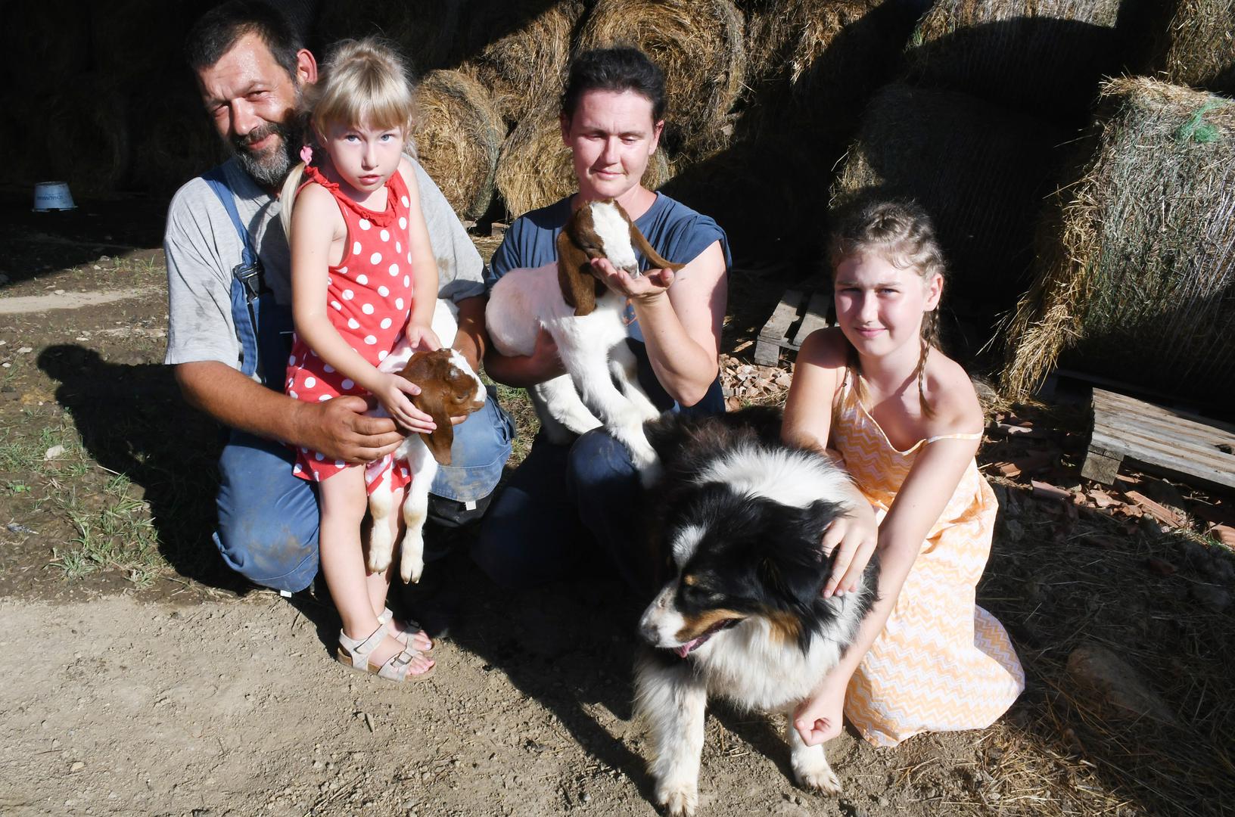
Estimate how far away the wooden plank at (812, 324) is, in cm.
546.5
